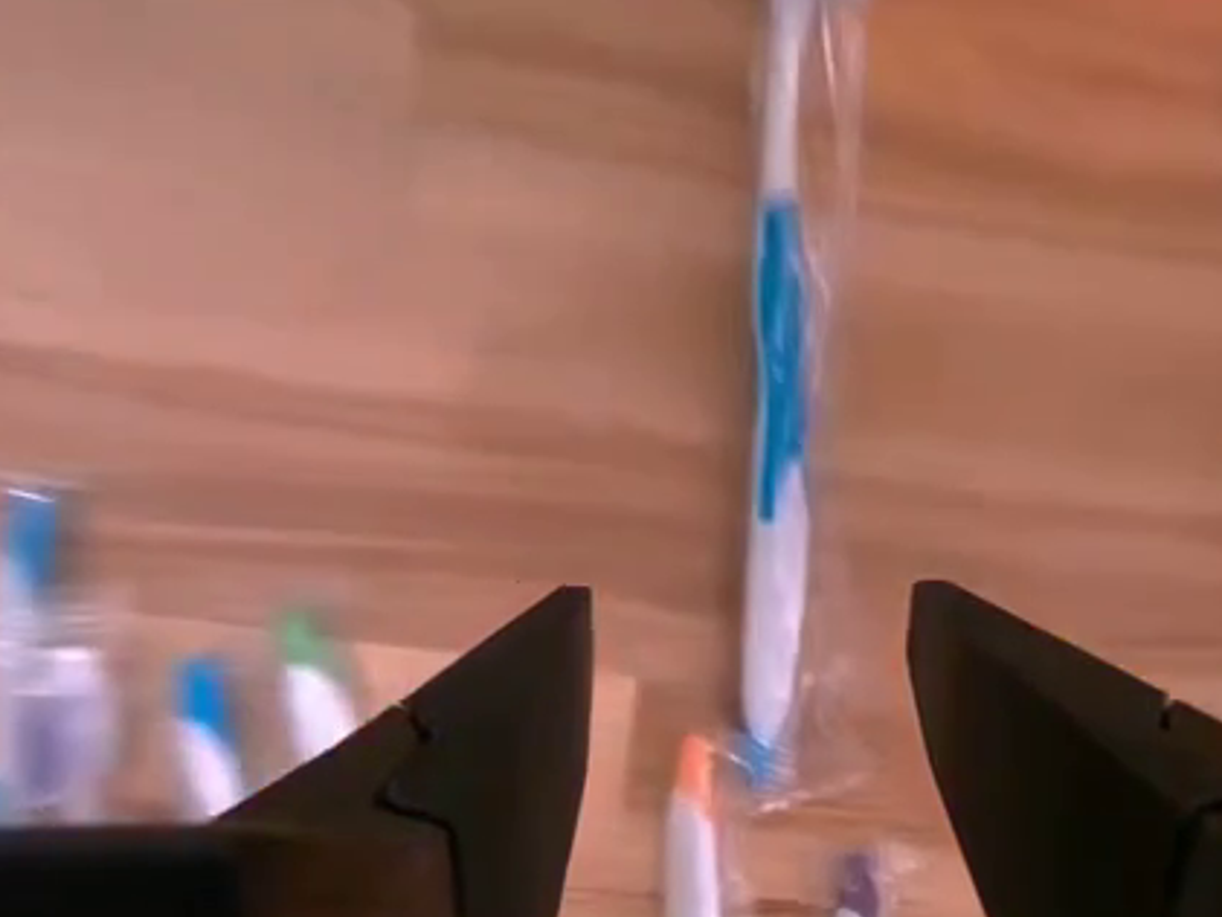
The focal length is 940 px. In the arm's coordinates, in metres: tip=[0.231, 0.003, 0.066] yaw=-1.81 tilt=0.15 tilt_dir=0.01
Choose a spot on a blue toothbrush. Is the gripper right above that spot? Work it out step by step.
Blue toothbrush: pixel (779, 369)
Where the gripper would land: (747, 463)
Error right in the image ~ 0.006 m
Error up in the image ~ 0.019 m
Image right, in the arm's axes = (cos(yaw), sin(yaw)) = (cos(-1.81), sin(-1.81)) = (-0.237, -0.972)
Image up, in the arm's axes = (-sin(yaw), cos(yaw)) = (0.972, -0.237)
Move = error right * image right + error up * image up = 0.006 * (-0.237, -0.972) + 0.019 * (0.972, -0.237) = (0.017, -0.010) m
Target = tip + move = (0.231, 0.003) + (0.017, -0.010) = (0.248, -0.007) m
Length of the move = sqrt(0.017**2 + (-0.010)**2) = 0.01972 m
Lined up (within 0.02 m)? 0.01972 < 0.02, so yes
